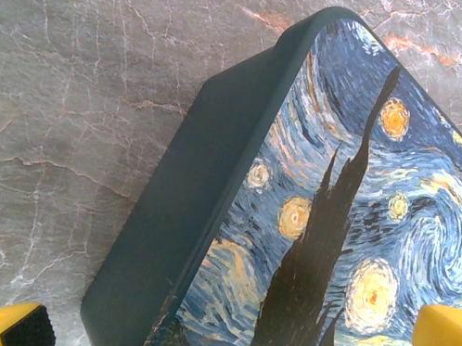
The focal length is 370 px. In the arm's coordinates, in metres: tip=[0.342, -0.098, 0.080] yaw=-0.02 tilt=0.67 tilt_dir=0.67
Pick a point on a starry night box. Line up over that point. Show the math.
Starry night box: at (333, 241)
Going straight down, the gripper lands at: (231, 321)
Gap right in the image ≈ 0.031 m
Gap up in the image ≈ 0.018 m
Image right, in the arm's axes = (cos(yaw), sin(yaw)) = (cos(-0.02), sin(-0.02)) = (1.000, -0.020)
Image up, in the arm's axes = (-sin(yaw), cos(yaw)) = (0.020, 1.000)
Move = gap right * image right + gap up * image up = 0.031 * (1.000, -0.020) + 0.018 * (0.020, 1.000) = (0.031, 0.017) m
Goal = tip + move = (0.342, -0.098) + (0.031, 0.017) = (0.373, -0.081) m
Distance to move = sqrt(0.031^2 + 0.017^2) = 0.035 m
Lined up already (within 0.02 m)? 0.035 >= 0.02, so no
